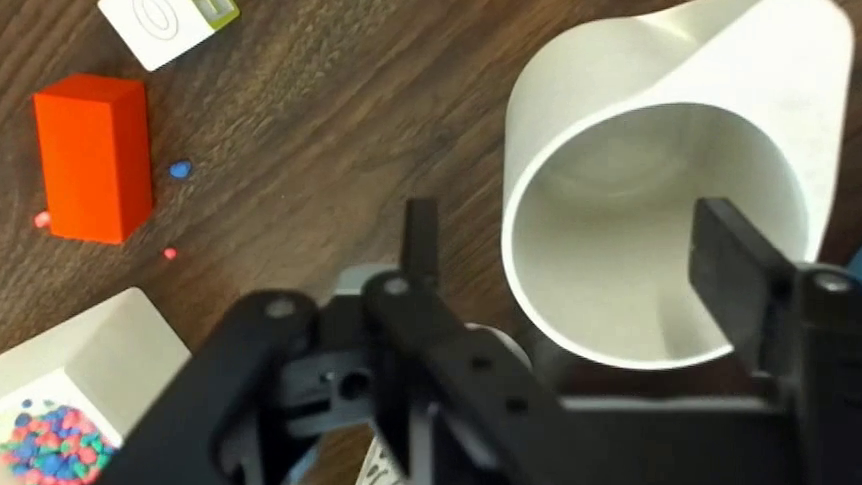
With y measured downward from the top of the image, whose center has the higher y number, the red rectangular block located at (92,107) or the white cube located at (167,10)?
The red rectangular block

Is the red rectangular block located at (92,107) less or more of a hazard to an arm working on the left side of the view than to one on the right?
More

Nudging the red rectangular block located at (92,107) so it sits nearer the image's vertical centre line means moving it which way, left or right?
Right

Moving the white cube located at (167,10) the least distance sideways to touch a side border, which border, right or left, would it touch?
Left

